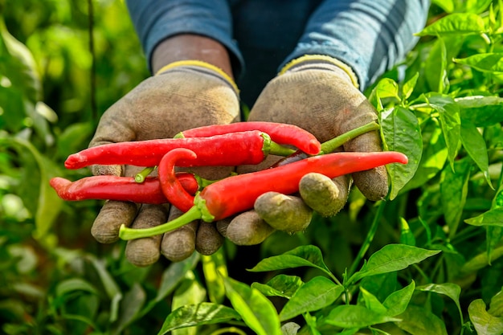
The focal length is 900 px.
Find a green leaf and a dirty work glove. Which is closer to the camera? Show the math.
Green leaf: at (402, 142), depth ≈ 64.5 cm
Dirty work glove: at (165, 120), depth ≈ 74.6 cm
Comparison: 64.5 < 74.6
Closer: green leaf
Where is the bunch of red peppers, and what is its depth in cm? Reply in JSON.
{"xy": [212, 153], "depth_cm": 68.7}
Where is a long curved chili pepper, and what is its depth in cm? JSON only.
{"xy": [259, 185], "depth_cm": 65.4}
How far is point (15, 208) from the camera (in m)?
1.022
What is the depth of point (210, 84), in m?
0.773
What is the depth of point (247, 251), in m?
1.002
